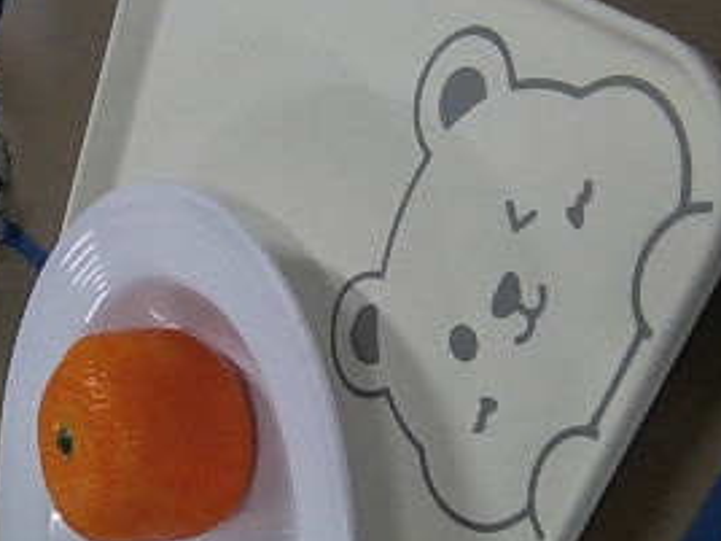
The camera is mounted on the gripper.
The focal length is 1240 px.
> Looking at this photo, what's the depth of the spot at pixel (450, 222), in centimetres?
~33 cm
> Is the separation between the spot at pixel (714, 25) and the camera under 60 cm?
yes
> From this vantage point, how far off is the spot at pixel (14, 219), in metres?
~0.55 m
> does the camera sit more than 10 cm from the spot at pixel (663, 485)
yes
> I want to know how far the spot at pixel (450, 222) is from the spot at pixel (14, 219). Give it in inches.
~11 in
